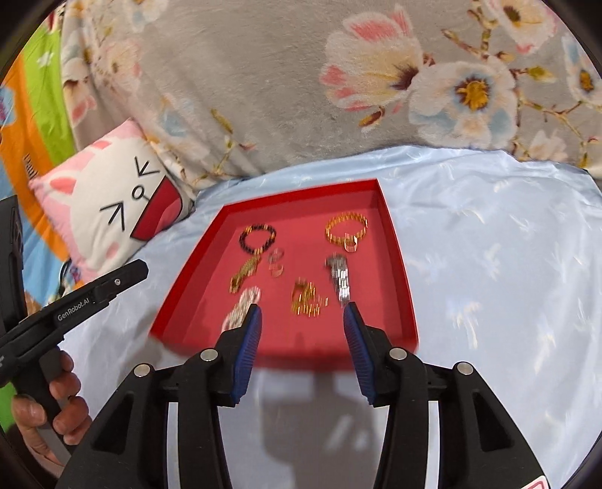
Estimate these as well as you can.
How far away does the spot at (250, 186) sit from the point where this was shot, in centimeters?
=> About 46.7 centimeters from the camera.
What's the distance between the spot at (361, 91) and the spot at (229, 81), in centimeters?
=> That's roughly 23.7 centimeters.
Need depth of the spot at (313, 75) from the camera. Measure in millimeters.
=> Roughly 302 millimeters from the viewpoint.
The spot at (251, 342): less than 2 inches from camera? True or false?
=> False.
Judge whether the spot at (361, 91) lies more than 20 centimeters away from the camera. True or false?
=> True.
